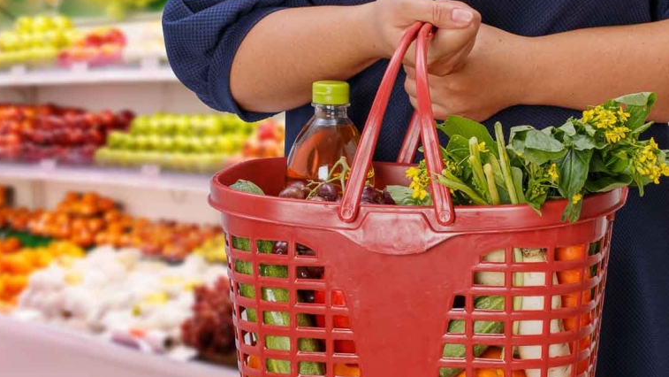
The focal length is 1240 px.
How far does the red shopping basket lie from the point of view of this shot? No need to be exact.
Answer:
1.2 meters
How far does the plastic bottle lie from the point of view of this shot? No need to be exact.
Answer:
1.4 meters
How far does the cucumber at pixel [284, 340] lie from the point of view of this shot? No need to be exact.
Answer:
1.2 meters
How far does the spot at [430, 342] lie from the point of view of this shot? No need to be exact.
Answer:
1.2 meters
How far does the spot at [285, 354] lie from the point of view of this shot? No need to be exact.
Answer:
1.2 meters
How far does the spot at [273, 39] lie from the point of view of this shot? No need to be exact.
Answer:
1.4 meters
Quick sanity check: the spot at [467, 240] more than 2.4 meters out from the camera? Reply YES or NO.
Answer:
NO
